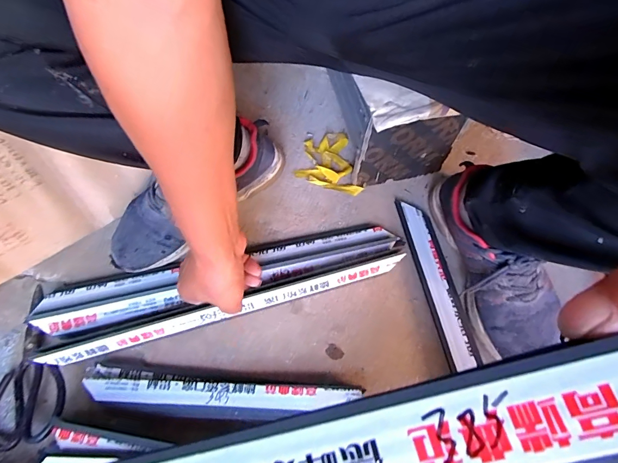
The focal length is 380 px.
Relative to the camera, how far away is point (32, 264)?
52.6 cm

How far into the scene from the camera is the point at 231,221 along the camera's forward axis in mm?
385

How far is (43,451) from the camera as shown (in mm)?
439

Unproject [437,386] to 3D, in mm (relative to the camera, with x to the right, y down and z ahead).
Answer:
(45, 54, 133)

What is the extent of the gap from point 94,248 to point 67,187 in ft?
0.324

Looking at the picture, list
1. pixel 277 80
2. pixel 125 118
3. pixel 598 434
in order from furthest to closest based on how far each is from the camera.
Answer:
pixel 277 80 > pixel 125 118 > pixel 598 434

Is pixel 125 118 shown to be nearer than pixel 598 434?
No

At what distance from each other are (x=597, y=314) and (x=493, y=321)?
39.0 cm

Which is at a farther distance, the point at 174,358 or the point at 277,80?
the point at 277,80

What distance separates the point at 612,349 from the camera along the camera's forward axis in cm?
12.1

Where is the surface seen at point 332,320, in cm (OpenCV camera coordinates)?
(3.1, 12.1, 52.1)

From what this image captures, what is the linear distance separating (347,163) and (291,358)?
0.310 m

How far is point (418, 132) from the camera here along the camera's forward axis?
50.2 cm

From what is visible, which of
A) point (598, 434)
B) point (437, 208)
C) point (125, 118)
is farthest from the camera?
point (437, 208)

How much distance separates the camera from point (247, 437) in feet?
0.477

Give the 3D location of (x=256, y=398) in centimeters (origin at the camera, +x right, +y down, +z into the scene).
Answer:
(-6.3, 20.2, 46.5)

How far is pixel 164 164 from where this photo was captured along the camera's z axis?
11.79 inches

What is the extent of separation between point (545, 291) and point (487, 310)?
78 mm

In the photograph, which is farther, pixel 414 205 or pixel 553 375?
pixel 414 205

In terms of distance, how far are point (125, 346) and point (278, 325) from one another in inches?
7.70

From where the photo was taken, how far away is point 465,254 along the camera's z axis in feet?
1.643

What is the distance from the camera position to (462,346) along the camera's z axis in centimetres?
48.3

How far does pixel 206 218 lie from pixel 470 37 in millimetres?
247
